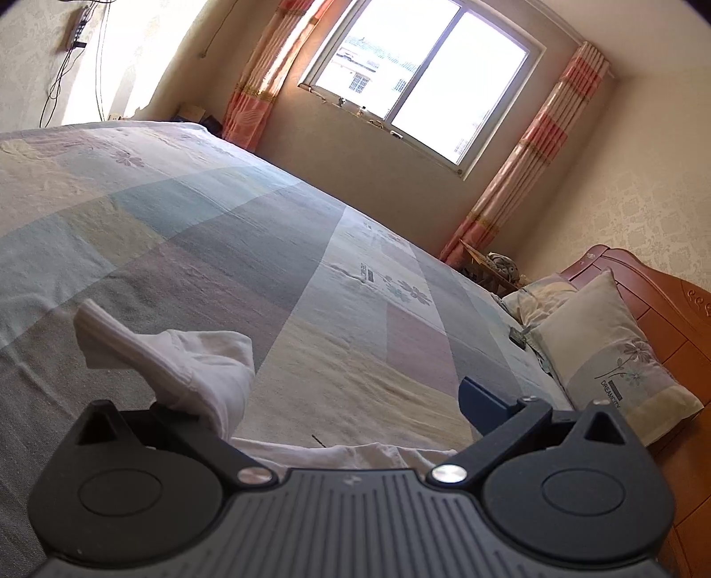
The spot at column 403, row 113 lies at roughly 2.14 m from the camera.
Weighing the spot at column 351, row 359 against the spot at column 405, row 145 for camera distance, the nearer is the spot at column 351, row 359.
Between the spot at column 410, row 270 and the spot at column 403, row 113, the distance is 1.67 m.
